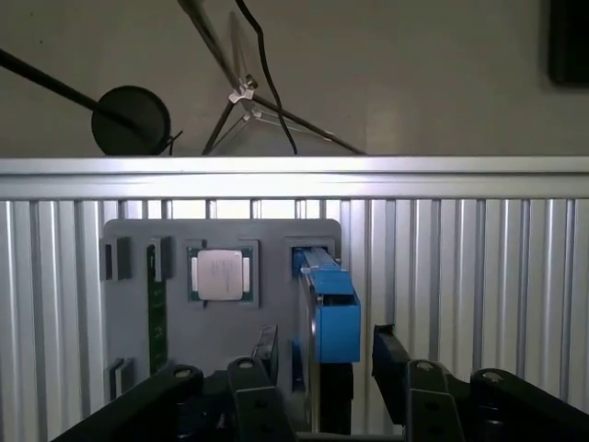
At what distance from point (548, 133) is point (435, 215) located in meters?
1.084

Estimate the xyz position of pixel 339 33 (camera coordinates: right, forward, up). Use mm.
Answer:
(140, 1127, 599)

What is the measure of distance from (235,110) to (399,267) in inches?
34.82

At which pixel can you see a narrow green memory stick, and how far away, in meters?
[157, 313], 0.306 meters

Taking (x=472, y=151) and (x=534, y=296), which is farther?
(x=472, y=151)

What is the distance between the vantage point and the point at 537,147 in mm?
1134

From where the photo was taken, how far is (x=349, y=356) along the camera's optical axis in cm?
16.5

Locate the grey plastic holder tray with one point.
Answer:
(130, 276)

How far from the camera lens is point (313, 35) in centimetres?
112.4

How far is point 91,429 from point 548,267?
372 millimetres

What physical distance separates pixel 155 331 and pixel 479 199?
30.7 centimetres

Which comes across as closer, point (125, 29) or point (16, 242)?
point (16, 242)

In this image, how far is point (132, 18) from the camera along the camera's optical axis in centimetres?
109.6

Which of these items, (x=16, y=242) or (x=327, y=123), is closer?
(x=16, y=242)

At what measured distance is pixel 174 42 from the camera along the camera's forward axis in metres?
1.096

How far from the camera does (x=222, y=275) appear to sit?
30.7 cm

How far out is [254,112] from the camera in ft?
3.439

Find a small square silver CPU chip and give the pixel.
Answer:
(222, 274)

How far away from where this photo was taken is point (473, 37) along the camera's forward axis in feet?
3.713

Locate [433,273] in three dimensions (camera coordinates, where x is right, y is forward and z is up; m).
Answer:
(0.126, 0.329, -0.043)
